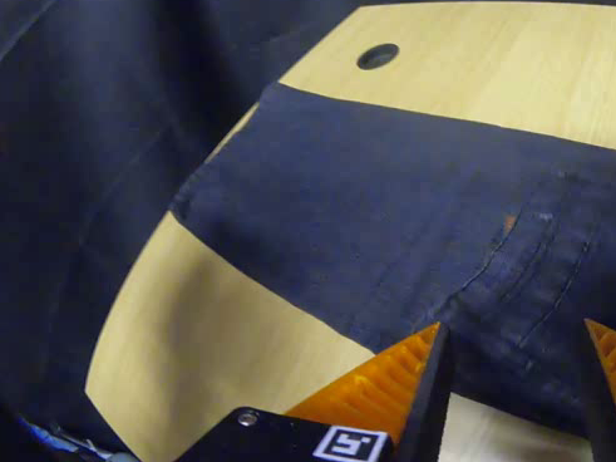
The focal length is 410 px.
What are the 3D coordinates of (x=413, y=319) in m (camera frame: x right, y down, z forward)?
(0.063, 0.065, 0.249)

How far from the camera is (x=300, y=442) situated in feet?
0.29

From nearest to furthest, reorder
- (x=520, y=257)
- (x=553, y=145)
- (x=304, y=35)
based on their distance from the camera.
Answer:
(x=520, y=257) < (x=553, y=145) < (x=304, y=35)

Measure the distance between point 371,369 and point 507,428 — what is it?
125 millimetres

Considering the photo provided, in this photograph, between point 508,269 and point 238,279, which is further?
point 238,279

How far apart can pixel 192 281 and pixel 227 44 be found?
24.58 inches

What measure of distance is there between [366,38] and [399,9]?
0.289ft

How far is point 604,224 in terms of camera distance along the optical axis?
20.0 centimetres

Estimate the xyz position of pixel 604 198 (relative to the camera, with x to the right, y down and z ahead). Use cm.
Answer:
(19.0, -1.9, 20.9)

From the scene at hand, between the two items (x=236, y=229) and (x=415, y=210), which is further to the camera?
(x=236, y=229)

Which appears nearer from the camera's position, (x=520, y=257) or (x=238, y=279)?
(x=520, y=257)

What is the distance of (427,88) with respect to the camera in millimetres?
390

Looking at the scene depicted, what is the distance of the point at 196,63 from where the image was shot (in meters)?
0.80

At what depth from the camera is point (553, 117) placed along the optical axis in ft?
0.93

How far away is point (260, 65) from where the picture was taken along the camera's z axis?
765 millimetres

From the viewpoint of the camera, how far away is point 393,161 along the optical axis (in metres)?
0.33

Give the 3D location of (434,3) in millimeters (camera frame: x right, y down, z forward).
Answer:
(157, -380, 488)

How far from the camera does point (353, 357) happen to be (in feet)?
0.87

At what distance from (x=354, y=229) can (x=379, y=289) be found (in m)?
0.06

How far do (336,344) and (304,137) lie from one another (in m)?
0.24

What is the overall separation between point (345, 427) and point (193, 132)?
3.008 feet

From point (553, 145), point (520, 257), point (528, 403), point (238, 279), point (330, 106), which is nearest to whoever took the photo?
point (528, 403)

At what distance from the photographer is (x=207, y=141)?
3.088ft
